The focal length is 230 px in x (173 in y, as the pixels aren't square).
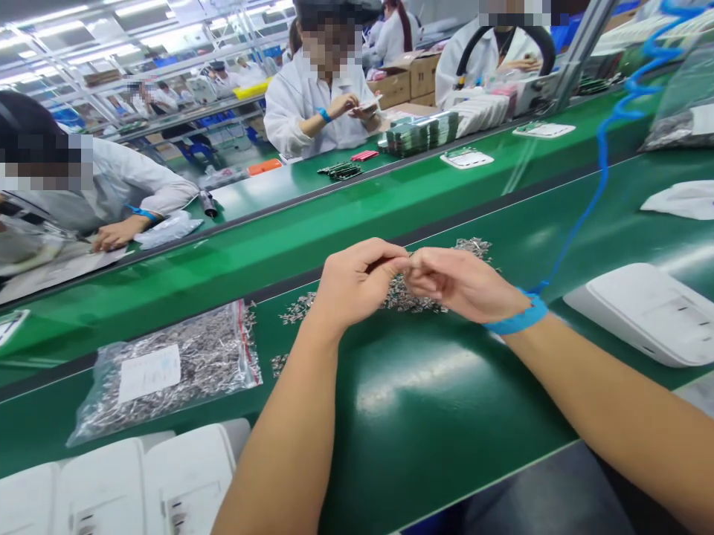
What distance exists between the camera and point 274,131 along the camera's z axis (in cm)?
79.2

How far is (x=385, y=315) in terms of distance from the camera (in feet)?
1.32

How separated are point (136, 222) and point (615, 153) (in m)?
1.26

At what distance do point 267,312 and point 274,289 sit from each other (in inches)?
2.21

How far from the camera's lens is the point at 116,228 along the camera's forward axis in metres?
0.65

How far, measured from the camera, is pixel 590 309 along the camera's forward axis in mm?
300

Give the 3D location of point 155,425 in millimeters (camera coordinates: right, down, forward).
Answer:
(-267, 276, 290)

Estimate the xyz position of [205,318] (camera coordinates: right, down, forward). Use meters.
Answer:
(-0.258, 0.116, 0.382)

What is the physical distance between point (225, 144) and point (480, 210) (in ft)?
15.02

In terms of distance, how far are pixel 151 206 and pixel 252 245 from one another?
417 millimetres

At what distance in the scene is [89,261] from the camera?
632mm

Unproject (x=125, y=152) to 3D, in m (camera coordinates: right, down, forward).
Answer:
(-0.717, -0.471, 0.680)

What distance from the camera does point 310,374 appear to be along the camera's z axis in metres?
0.20

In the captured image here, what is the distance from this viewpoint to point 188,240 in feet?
2.08

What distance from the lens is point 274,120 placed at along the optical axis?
2.538 ft

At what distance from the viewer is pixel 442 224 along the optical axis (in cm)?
49.8

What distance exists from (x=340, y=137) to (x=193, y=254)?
80.3 centimetres
